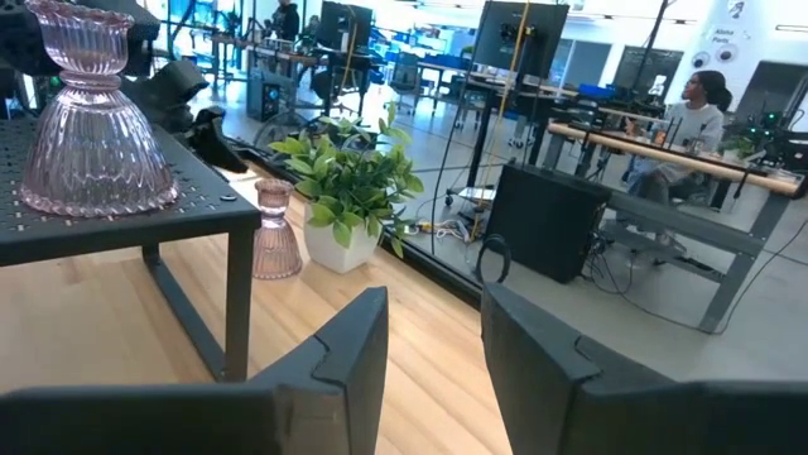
Input: What is the distance that the fingertips are from the potted plant at (357, 181)?
Output: about 31.5 centimetres
